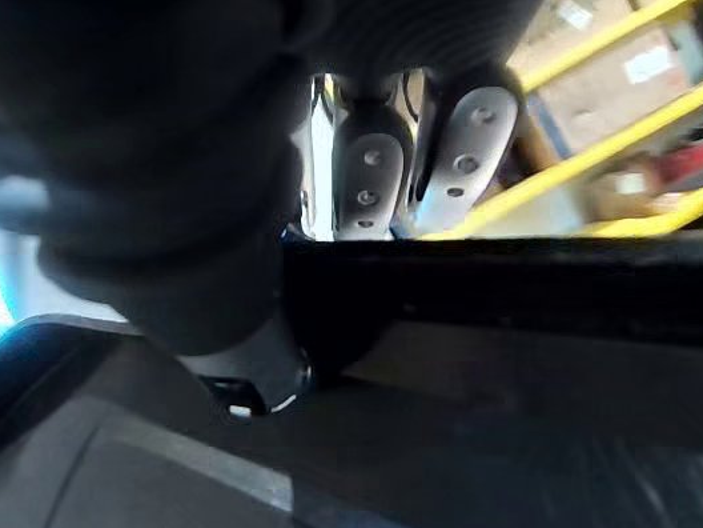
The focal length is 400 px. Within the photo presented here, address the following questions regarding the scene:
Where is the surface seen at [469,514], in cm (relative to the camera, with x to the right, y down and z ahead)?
(2.5, 5.3, 8.6)

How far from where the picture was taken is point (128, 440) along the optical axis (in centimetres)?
13.9

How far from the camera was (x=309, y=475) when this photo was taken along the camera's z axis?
0.102 meters

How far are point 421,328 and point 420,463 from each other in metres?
0.033

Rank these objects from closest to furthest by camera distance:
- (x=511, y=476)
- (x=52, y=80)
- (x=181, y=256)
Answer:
1. (x=52, y=80)
2. (x=181, y=256)
3. (x=511, y=476)

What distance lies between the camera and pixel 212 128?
0.051 m

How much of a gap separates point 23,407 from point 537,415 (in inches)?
8.38

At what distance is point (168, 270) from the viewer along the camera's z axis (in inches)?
2.51

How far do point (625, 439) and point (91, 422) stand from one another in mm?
173

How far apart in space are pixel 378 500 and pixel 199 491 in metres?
0.057

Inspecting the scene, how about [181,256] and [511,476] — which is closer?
[181,256]

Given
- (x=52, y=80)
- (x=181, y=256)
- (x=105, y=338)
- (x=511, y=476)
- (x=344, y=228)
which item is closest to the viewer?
(x=52, y=80)

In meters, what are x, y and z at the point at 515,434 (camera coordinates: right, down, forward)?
(0.036, 0.037, 0.090)

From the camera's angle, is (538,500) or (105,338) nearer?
(538,500)

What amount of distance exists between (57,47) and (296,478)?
4.00 inches

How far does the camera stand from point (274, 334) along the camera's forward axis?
0.088m

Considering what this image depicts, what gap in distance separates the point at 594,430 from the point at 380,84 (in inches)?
3.27

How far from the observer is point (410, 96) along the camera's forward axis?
12.1 cm

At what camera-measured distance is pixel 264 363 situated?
92 millimetres

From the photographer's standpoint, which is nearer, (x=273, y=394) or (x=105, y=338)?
(x=273, y=394)

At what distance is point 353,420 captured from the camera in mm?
105

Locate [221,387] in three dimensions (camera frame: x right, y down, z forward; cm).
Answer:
(-3.0, 2.9, 9.2)

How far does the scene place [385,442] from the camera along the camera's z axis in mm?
100
